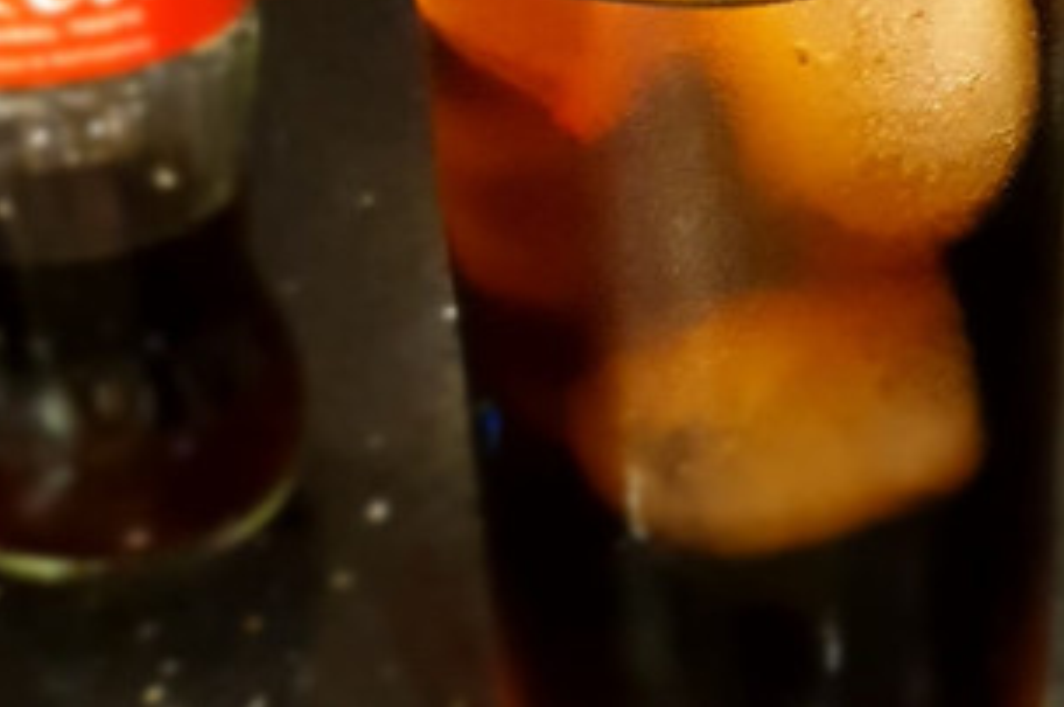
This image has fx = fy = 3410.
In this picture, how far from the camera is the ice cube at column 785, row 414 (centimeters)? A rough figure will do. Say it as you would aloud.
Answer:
thirty-six centimetres
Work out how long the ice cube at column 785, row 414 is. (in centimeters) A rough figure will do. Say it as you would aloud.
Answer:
four centimetres
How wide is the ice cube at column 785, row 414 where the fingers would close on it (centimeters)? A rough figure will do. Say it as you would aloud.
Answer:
three centimetres
